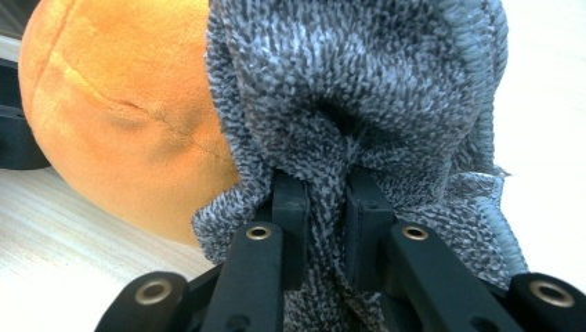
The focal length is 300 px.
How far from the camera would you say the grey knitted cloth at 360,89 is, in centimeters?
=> 7 centimeters.
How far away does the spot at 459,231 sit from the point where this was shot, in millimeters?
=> 84 millimeters.
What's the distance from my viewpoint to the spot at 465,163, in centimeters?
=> 10 centimeters.
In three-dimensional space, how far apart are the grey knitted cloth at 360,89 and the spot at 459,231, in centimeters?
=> 5 centimeters.
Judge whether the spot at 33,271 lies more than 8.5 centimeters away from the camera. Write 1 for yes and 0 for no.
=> 1
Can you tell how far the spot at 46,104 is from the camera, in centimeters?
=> 12 centimeters.
